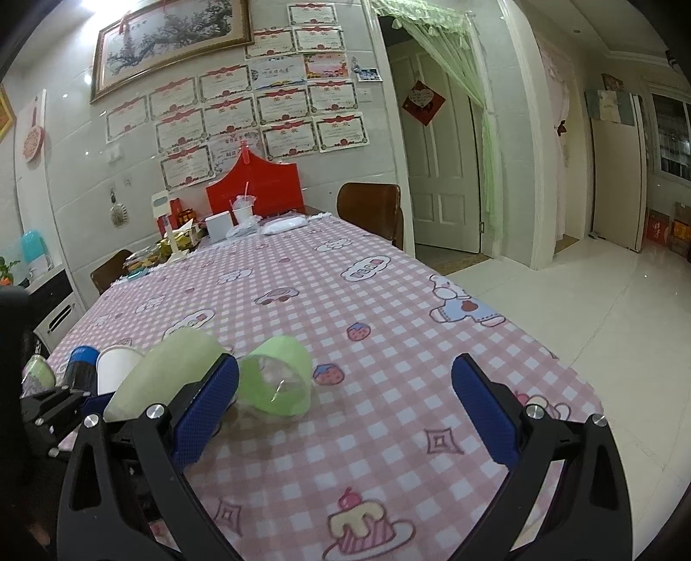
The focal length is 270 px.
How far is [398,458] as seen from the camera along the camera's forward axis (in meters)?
0.15

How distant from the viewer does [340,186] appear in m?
1.36

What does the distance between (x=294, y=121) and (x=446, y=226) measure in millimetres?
1618

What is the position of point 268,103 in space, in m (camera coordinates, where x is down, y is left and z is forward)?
(-0.894, 0.375, 1.074)

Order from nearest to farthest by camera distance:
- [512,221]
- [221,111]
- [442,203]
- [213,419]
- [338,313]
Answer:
[213,419] → [338,313] → [221,111] → [512,221] → [442,203]

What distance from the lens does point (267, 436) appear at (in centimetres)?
17.7

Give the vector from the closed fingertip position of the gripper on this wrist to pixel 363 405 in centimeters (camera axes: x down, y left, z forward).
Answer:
(6.1, -1.4, 6.6)

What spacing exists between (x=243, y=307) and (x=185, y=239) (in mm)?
640

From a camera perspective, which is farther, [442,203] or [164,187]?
[442,203]

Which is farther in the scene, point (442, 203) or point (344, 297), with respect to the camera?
point (442, 203)

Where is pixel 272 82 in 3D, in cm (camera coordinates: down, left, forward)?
(-101.2, 36.0, 103.2)

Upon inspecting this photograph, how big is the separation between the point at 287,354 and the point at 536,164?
2.02 metres

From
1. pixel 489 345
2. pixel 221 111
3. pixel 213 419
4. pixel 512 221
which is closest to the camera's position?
pixel 213 419

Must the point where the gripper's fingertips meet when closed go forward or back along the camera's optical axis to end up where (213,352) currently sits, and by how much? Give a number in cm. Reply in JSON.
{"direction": "forward", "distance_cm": 5.0}

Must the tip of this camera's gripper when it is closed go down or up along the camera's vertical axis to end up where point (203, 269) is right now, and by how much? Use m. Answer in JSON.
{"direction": "up", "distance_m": 0.069}

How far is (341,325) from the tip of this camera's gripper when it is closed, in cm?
17.3

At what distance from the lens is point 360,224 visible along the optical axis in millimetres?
910

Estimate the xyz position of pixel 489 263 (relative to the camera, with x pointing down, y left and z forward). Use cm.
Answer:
(-15.4, -120.1, 196.0)

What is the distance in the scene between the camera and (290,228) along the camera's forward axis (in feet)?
2.54

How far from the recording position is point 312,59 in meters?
1.04

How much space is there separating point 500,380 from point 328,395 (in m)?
0.15

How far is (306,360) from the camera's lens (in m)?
0.20

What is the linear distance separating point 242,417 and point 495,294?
1.76 meters

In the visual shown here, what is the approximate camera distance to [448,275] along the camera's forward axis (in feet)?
6.27

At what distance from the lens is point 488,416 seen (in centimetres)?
7.4

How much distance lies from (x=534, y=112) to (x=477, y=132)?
522 millimetres

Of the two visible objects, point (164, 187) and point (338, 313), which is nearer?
point (338, 313)
